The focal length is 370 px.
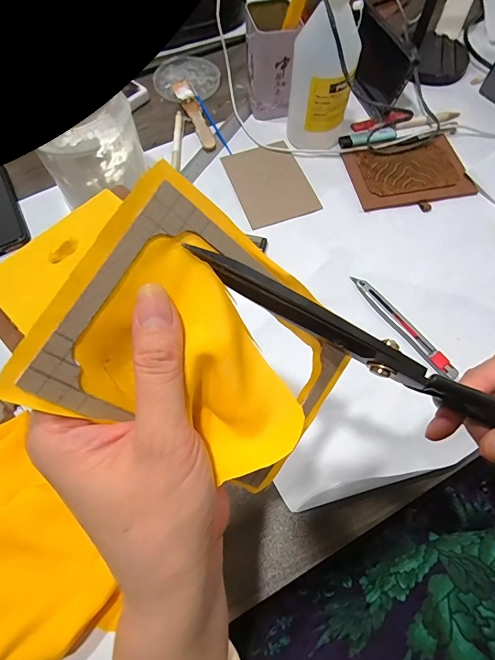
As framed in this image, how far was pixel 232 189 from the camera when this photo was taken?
49.8 centimetres

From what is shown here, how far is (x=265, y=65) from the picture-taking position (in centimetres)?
49.0

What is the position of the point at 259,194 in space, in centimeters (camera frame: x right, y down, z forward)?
(1.7, -18.2, 49.2)

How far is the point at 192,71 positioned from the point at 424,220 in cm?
44.6

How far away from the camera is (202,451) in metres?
0.151

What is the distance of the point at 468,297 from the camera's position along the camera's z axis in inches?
16.77

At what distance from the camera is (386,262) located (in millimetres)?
438

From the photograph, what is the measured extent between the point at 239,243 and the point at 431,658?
0.234 metres

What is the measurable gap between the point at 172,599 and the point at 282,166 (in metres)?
0.501

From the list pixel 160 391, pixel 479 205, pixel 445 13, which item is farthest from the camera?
pixel 445 13

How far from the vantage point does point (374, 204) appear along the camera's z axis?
477 mm

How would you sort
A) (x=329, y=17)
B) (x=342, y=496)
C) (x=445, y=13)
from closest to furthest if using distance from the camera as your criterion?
(x=342, y=496)
(x=329, y=17)
(x=445, y=13)

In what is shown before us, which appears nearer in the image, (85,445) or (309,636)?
(85,445)

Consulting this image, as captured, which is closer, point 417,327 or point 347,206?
point 417,327

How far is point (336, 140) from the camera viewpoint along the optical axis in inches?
20.97

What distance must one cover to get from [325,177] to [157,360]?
1.435 feet

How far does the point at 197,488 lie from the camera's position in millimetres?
145

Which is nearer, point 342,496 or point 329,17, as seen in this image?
point 342,496

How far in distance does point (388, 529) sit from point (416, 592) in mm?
127

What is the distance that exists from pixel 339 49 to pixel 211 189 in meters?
0.214

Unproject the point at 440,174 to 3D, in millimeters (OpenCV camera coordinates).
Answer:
(258, -207, 490)

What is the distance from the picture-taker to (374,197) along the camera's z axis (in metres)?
0.479

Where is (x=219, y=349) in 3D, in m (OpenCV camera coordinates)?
(-0.012, 0.008, 0.156)
